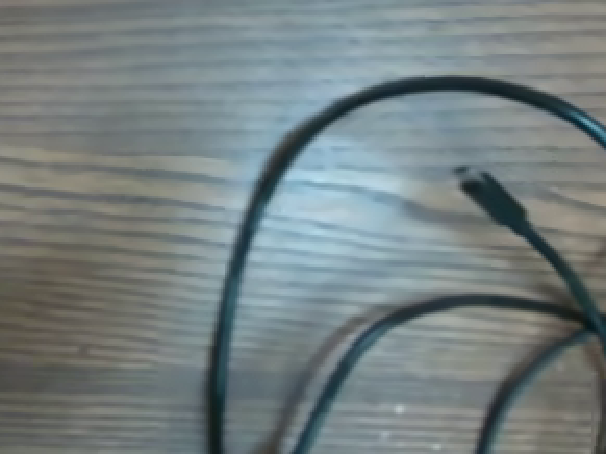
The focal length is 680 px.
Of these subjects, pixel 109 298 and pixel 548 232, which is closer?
pixel 109 298

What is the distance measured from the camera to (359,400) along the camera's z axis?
0.247 meters

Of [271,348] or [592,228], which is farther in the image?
[592,228]

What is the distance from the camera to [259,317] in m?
0.241

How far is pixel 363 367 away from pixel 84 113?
0.133 meters

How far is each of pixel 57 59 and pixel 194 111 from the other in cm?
5.0

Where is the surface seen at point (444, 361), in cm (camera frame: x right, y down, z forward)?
(5.2, 4.9, 25.3)

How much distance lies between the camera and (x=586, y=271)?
26.3 cm

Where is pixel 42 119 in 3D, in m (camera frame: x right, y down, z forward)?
(-0.089, -0.037, 0.229)

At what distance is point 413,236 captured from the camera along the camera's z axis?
0.251 meters

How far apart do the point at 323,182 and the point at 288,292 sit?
0.042 meters

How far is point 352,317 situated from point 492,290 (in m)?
0.054

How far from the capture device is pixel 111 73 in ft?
0.764

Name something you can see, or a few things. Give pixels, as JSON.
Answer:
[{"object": "cables", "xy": [425, 84]}]

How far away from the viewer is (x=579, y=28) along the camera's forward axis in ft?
0.864

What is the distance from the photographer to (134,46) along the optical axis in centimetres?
23.4

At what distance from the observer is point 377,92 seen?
0.249 metres
